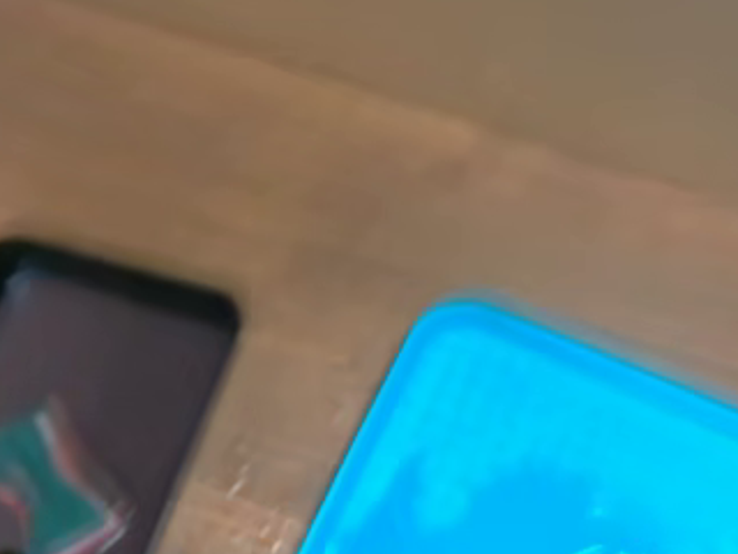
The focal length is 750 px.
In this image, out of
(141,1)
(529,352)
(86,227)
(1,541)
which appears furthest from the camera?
(141,1)

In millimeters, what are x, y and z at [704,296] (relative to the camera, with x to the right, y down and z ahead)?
(266, 15, 580)

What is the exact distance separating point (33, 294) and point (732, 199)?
562 mm

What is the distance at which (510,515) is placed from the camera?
1.556 feet

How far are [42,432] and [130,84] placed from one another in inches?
12.68

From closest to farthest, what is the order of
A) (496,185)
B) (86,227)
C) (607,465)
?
(607,465)
(86,227)
(496,185)

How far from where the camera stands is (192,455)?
484 mm

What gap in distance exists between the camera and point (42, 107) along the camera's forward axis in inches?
25.40

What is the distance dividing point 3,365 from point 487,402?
0.330 meters

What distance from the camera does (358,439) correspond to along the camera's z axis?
48.5 cm

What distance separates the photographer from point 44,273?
1.796 feet

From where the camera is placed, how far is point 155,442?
0.487 metres

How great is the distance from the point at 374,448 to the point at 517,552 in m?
0.114

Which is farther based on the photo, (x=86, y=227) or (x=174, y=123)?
(x=174, y=123)

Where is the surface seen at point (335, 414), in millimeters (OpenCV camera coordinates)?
(-22, 94, 509)

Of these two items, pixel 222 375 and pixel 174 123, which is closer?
pixel 222 375

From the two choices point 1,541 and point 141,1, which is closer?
point 1,541

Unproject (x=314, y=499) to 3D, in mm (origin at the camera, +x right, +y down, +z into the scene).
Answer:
(-34, 143, 476)

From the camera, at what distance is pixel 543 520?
1.556ft

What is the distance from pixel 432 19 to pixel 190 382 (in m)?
0.341

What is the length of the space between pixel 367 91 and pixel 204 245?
0.213 metres

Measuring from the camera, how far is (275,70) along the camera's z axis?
0.685 metres

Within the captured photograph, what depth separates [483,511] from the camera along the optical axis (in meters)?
0.475
